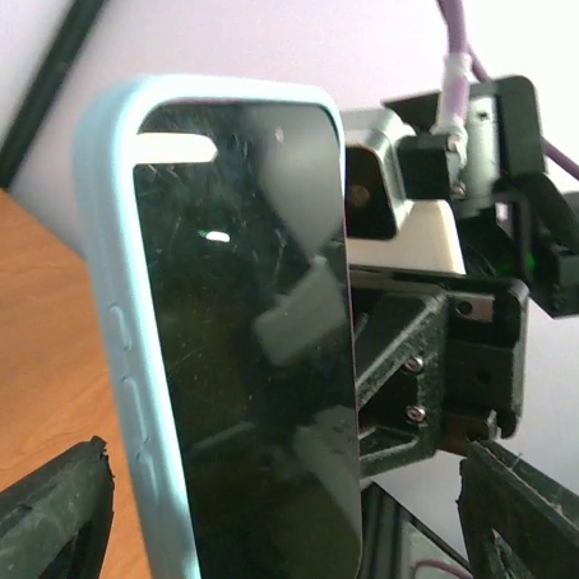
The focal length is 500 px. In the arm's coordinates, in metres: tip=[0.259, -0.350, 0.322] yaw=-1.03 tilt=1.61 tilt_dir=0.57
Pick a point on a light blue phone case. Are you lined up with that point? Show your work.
Light blue phone case: pixel (119, 315)
Where the gripper would land if lowered straight down: (255, 506)
Gap right in the picture ≈ -0.042 m
Gap up in the picture ≈ -0.010 m (as if seen from straight overhead; perspective puts the point's pixel above the landing spot)
Picture right, in the arm's axes = (cos(yaw), sin(yaw)) = (cos(-1.03), sin(-1.03)) = (0.515, -0.857)
Picture up, in the arm's axes = (-sin(yaw), cos(yaw)) = (0.857, 0.515)
Move = gap right × picture right + gap up × picture up = -0.042 × (0.515, -0.857) + (-0.010) × (0.857, 0.515) = (-0.030, 0.031) m
New position = tip + move = (0.259, -0.350) + (-0.030, 0.031) = (0.229, -0.319) m
Length of the move = √((-0.030)² + 0.031²) = 0.043 m
Lined up (within 0.02 m)? 0.043 ≥ 0.02, so no
